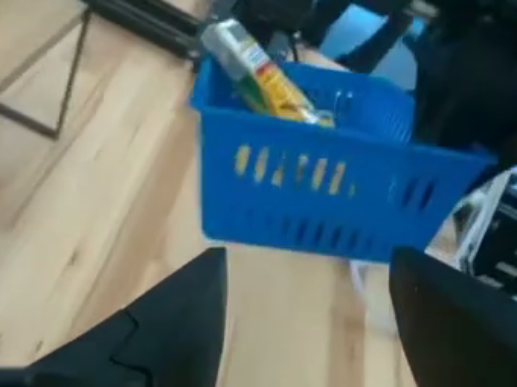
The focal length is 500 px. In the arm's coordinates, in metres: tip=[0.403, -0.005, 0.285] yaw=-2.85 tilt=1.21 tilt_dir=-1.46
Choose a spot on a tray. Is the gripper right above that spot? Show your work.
Tray: at (321, 177)
Spot straight below the gripper: below the picture
Error right in the picture ≈ 0.023 m
Error up in the picture ≈ 0.068 m
Picture right, in the arm's axes = (cos(yaw), sin(yaw)) = (cos(-2.85), sin(-2.85)) = (-0.958, -0.287)
Picture up, in the arm's axes = (-sin(yaw), cos(yaw)) = (0.287, -0.958)
Move = error right * picture right + error up * picture up = 0.023 * (-0.958, -0.287) + 0.068 * (0.287, -0.958) = (-0.003, -0.072) m
Target = tip + move = (0.403, -0.005) + (-0.003, -0.072) = (0.400, -0.077) m
Distance to move = sqrt((-0.003)^2 + (-0.072)^2) = 0.072 m
Lined up (within 0.02 m)? 0.072 >= 0.02, so no
